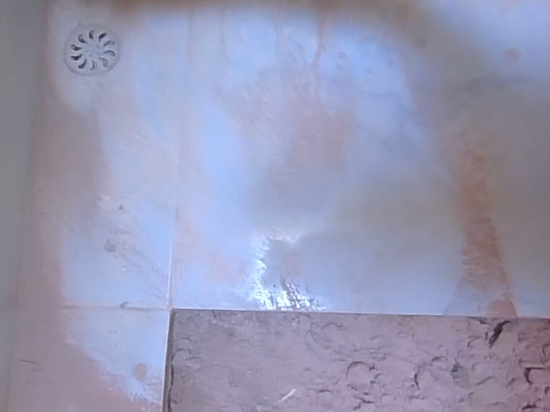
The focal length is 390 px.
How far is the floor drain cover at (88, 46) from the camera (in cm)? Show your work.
Endpoints: (63, 49), (120, 49)
Actual size: about 7.6 cm
Apparent size = 120 - 63 = 57 px
Distance = focal length * actual size / apparent size = 390 * 7.6 / 57 = 52.0 cm
